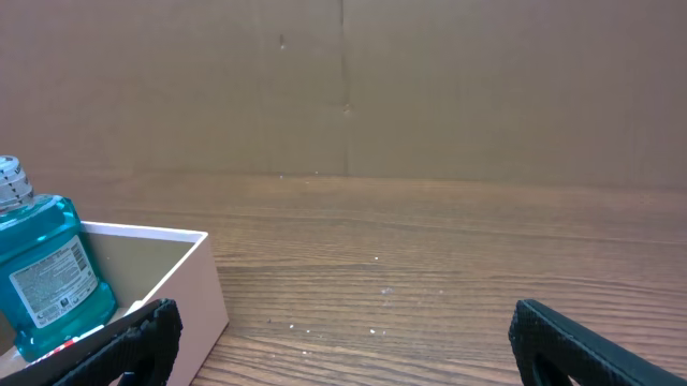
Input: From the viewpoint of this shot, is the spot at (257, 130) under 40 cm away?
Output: No.
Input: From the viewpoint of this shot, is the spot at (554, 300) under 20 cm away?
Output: No.
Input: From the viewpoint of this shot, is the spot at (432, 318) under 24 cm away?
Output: No.
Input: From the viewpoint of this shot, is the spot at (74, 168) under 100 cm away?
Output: Yes.
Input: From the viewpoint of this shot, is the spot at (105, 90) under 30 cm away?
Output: No.
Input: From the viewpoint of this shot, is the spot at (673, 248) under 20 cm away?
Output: No.
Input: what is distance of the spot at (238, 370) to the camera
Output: 28.8 cm.
